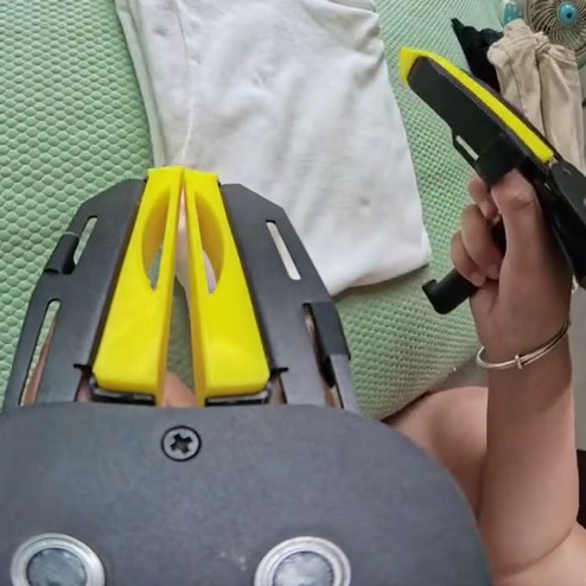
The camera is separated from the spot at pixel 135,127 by 7.1 inches.
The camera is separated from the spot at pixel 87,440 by 1.9 inches.
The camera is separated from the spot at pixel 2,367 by 6.2 inches.
